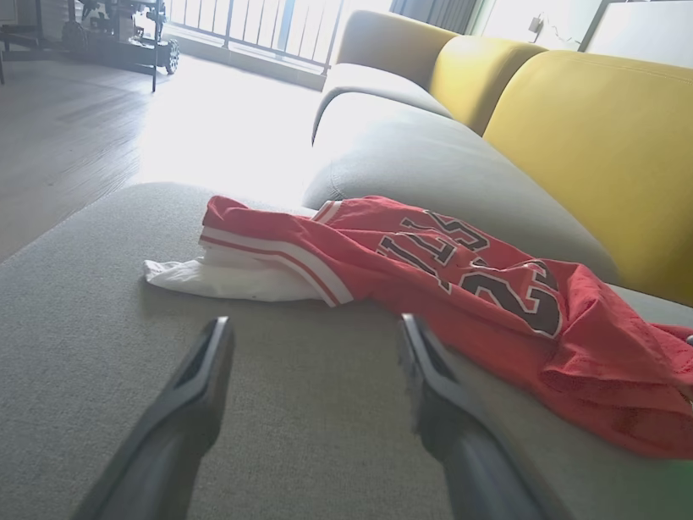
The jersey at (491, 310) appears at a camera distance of 31.3 centimeters.
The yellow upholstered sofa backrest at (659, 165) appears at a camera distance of 77.8 centimeters.
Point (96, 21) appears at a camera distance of 223.5 centimeters.
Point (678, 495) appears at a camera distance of 26.0 centimeters.
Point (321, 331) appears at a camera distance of 29.1 centimeters.
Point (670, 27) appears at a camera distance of 125.9 centimeters.
